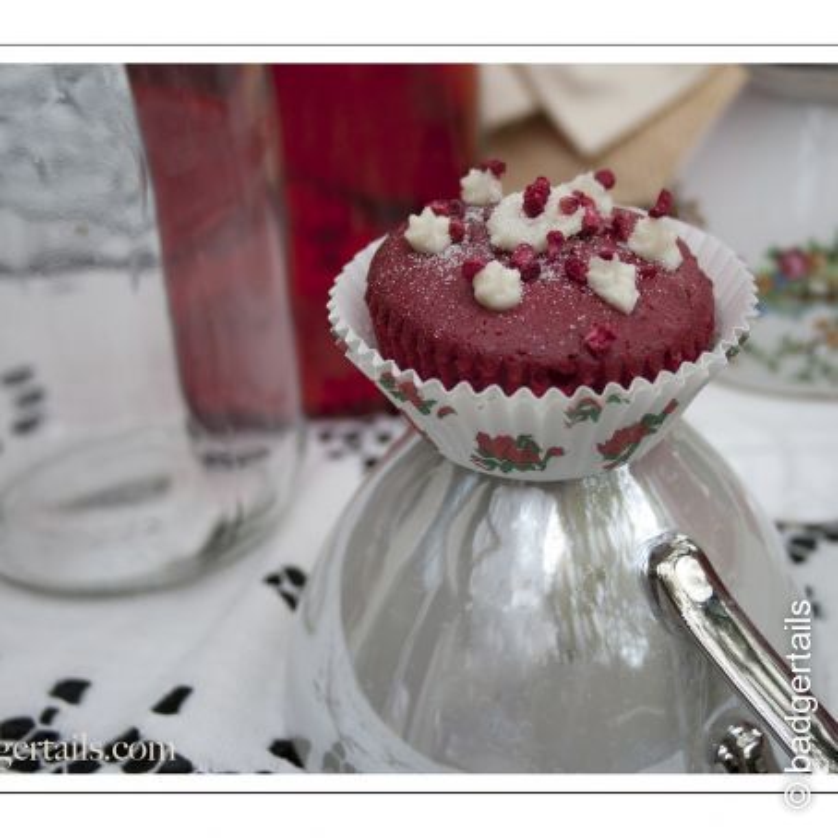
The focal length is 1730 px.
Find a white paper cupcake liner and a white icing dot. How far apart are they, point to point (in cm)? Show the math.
White paper cupcake liner: at (550, 414), depth ~ 27.6 cm
White icing dot: at (530, 227), depth ~ 29.4 cm
Difference across the image ~ 3.2 cm
Depth difference = 29.4 - 27.6 = 1.8 cm
Total distance = sqrt(difference across the image**2 + depth difference**2) = sqrt(3.2**2 + 1.8**2) = 3.7 cm
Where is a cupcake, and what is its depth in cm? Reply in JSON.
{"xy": [543, 323], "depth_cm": 28.1}
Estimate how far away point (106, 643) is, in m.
0.370
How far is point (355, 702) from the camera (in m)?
0.310
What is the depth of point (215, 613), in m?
0.377
